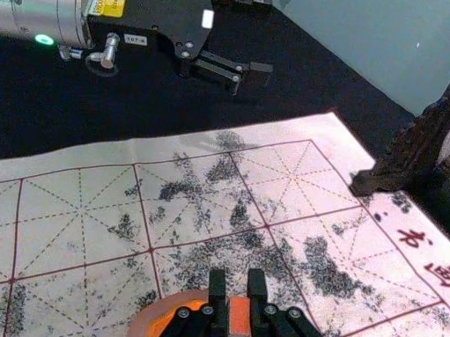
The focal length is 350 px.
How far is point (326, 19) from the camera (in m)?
0.569
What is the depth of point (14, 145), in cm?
34.1
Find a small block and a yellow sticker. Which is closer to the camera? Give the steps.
Small block: at (239, 317), depth ≈ 15.1 cm
Yellow sticker: at (109, 3), depth ≈ 27.0 cm
Comparison: 15.1 < 27.0
Closer: small block
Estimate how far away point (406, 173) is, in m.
0.319
